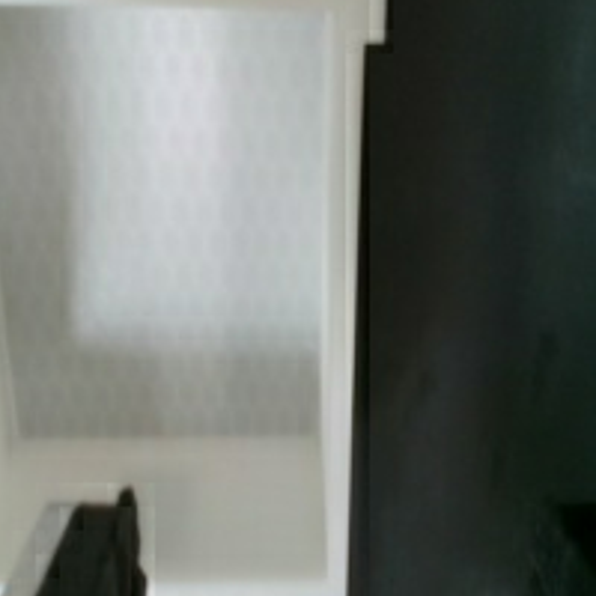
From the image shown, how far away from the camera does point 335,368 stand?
0.348 feet

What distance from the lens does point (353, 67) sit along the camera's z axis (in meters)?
0.09

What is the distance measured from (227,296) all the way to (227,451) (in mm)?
27

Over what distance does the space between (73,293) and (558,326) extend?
5.91 inches

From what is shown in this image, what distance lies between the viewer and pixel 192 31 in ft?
0.42

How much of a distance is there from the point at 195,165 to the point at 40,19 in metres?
0.04

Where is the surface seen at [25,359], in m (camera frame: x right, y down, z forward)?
(-0.083, 0.010, 0.145)

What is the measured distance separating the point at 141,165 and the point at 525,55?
0.363ft

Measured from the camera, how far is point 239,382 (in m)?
0.15

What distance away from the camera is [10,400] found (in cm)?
14.7

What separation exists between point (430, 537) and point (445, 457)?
0.060 ft

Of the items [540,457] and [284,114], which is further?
[540,457]

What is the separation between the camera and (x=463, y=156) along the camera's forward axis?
0.454 feet

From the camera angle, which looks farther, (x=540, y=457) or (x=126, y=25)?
(x=540, y=457)

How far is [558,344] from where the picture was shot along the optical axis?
0.15m

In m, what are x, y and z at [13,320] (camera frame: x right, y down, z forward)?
(-0.085, 0.004, 0.143)

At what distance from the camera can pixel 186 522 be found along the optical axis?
0.13 meters

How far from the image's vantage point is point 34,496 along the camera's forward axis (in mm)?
138

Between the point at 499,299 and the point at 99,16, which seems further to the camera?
the point at 499,299

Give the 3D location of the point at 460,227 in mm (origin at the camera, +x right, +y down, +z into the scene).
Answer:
(49, -12, 142)

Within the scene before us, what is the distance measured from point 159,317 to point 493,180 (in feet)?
0.34
